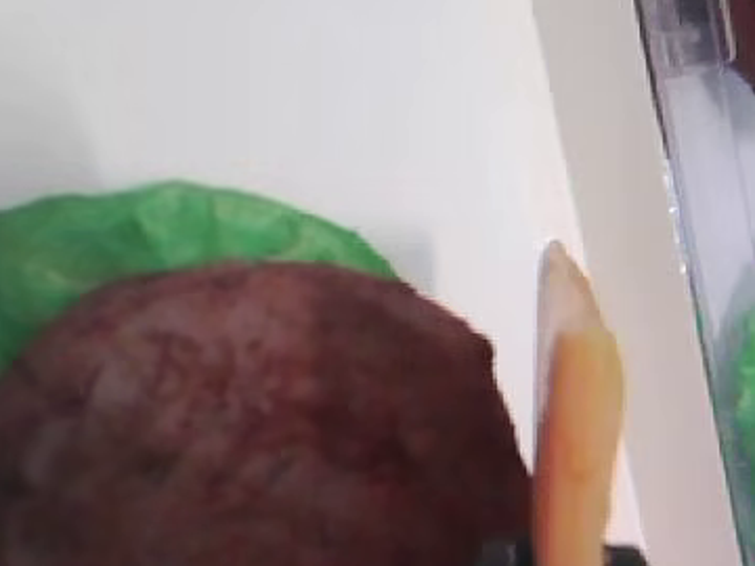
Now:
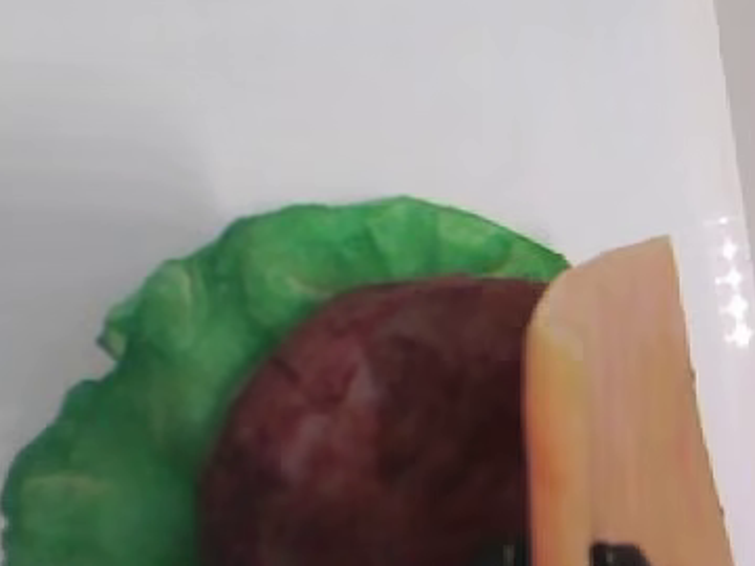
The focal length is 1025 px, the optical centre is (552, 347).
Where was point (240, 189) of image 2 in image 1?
[5, 180]
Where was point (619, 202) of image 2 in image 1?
[433, 173]
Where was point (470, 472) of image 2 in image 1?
[241, 462]
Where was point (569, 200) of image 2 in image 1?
[378, 173]
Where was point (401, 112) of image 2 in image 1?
[184, 91]
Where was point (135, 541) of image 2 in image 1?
out of view
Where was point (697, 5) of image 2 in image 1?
out of view
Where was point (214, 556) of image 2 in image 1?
out of view
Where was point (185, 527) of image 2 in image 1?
out of view
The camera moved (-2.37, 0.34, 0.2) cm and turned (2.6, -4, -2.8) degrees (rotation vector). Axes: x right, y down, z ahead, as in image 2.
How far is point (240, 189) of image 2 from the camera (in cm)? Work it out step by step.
Same point in image 1: (5, 180)
Lens distortion: small
Corrected for the turn = (5, 180) rotated by (-2.6, 4, 2.8) degrees = (104, 208)
Disparity in x = 104 - 240 = -136 px
Pixels from centre = 104 - 552 = -448 px
Depth = (focal length * move right - pixels from centre * move ahead) / disparity = (1025 * (-2.37) - (-448) * 0.2) / (-136) = (-2429.25 - (-89.6)) / (-136) = -2339.65 / (-136) = 17.2 cm
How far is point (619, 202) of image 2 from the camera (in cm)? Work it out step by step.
Same point in image 1: (433, 173)
Lens distortion: small
Corrected for the turn = (433, 173) rotated by (-2.6, 4, 2.8) degrees = (513, 218)
Disparity in x = 513 - 619 = -106 px
Pixels from centre = 513 - 552 = -39 px
Depth = (focal length * move right - pixels from centre * move ahead) / disparity = (1025 * (-2.37) - (-39) * 0.2) / (-106) = (-2429.25 - (-7.8)) / (-106) = -2421.45 / (-106) = 22.8 cm
